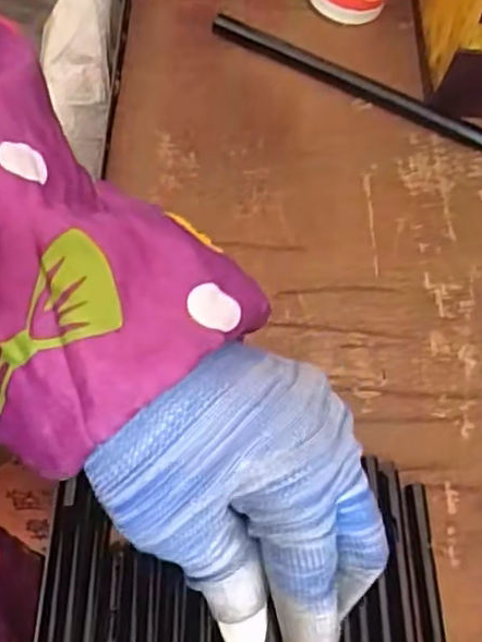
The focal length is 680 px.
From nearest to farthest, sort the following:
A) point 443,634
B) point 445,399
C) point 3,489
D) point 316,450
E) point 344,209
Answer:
point 316,450 < point 443,634 < point 445,399 < point 344,209 < point 3,489

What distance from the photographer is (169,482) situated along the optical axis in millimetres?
184

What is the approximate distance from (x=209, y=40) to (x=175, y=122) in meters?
0.076

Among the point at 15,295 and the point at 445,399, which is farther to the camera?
the point at 445,399

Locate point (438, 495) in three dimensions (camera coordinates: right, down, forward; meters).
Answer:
(0.092, 0.082, 0.325)

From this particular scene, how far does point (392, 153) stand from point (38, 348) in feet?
0.981

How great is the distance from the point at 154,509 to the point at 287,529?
3.7 centimetres

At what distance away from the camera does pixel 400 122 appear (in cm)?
43.6

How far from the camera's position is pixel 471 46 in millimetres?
402

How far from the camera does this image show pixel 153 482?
0.185m

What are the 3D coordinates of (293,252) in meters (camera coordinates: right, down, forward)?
(0.029, -0.038, 0.382)

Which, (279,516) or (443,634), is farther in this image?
(443,634)

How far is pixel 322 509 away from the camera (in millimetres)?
185

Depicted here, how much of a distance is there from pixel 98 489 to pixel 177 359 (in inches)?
1.85

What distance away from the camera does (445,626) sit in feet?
0.973

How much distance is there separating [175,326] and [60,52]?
12.52 inches

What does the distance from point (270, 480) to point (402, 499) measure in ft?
0.511

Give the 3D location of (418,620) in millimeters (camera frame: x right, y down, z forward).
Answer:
(75, 128, 293)

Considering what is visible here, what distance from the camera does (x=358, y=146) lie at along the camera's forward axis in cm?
42.2

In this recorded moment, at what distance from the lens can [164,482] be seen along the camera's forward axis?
0.603 ft

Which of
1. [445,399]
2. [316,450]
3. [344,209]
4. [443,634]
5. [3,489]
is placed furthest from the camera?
[3,489]

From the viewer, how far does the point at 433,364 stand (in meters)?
0.358
